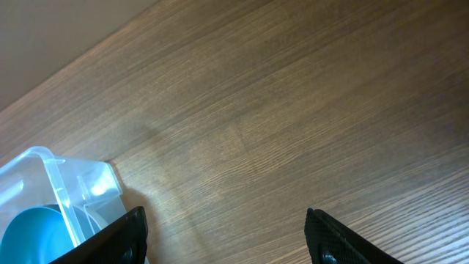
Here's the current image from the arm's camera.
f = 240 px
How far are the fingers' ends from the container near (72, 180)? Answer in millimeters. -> 331 millimeters.
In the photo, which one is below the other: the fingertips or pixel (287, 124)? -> The fingertips.
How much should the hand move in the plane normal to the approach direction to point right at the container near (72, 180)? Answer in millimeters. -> 228 millimeters to the left, then 131 millimeters down.
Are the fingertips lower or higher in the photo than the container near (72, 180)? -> Lower.
